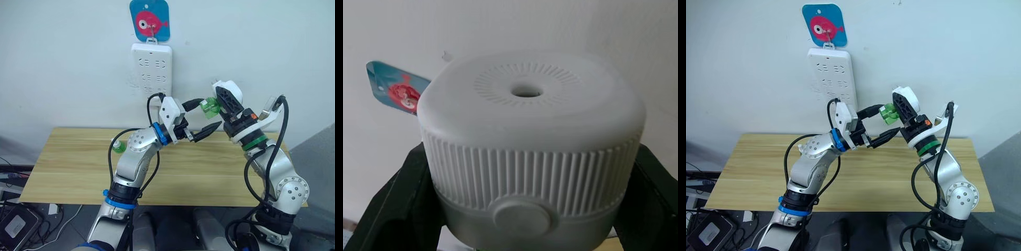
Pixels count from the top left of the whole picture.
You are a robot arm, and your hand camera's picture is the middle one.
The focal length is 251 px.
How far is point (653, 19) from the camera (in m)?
0.154
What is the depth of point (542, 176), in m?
0.056
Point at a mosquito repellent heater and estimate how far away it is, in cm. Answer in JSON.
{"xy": [529, 147], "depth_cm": 5.4}
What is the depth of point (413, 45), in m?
0.215
